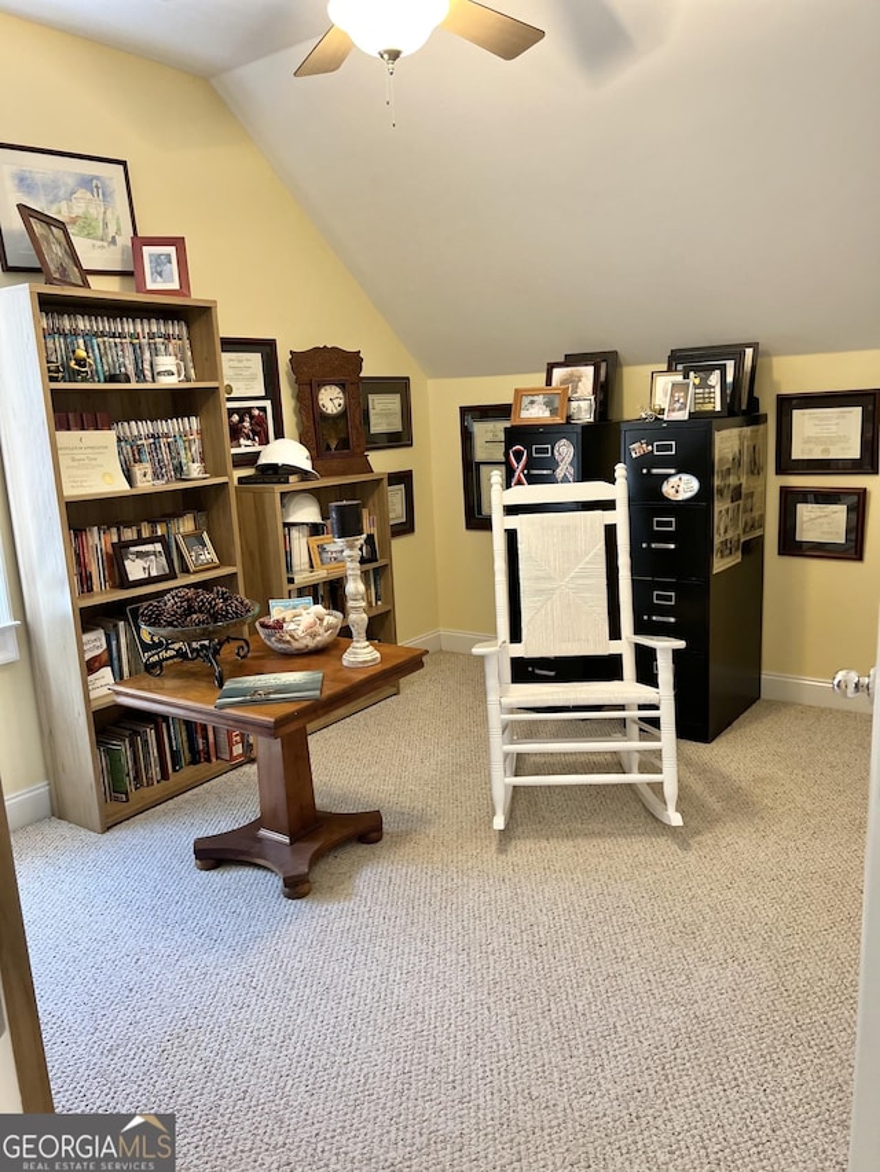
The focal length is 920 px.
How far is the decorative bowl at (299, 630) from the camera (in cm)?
278.5
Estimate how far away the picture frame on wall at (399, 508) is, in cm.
475.0
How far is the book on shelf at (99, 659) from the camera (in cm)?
314.6
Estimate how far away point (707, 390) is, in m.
3.656
